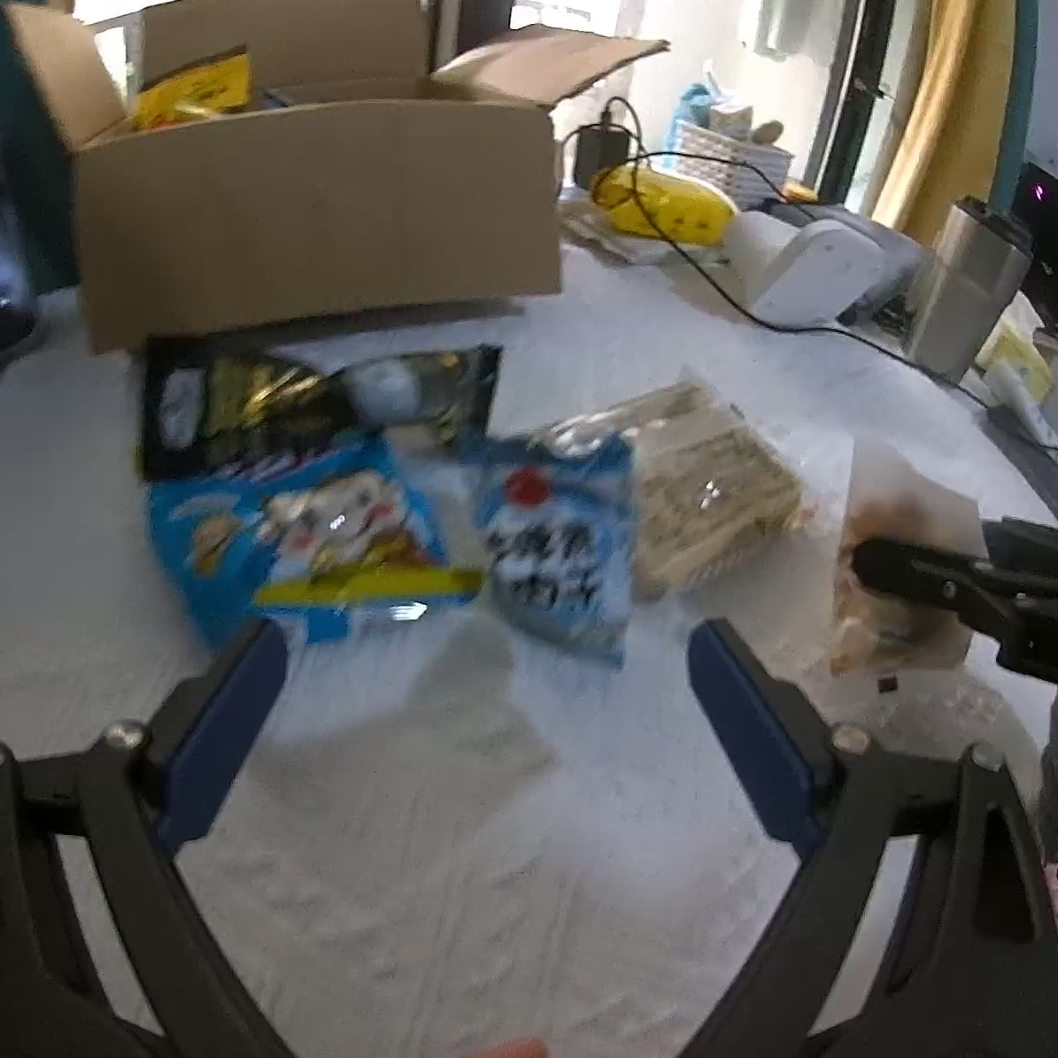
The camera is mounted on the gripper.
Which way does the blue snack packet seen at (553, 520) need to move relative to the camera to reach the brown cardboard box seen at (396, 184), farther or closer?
farther
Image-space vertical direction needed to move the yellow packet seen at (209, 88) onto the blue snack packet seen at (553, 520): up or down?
down
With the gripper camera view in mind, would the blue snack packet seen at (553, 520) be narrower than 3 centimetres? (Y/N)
N
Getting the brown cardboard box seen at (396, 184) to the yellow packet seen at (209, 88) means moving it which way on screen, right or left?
left
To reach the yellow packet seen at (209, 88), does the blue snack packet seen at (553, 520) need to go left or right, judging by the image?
left
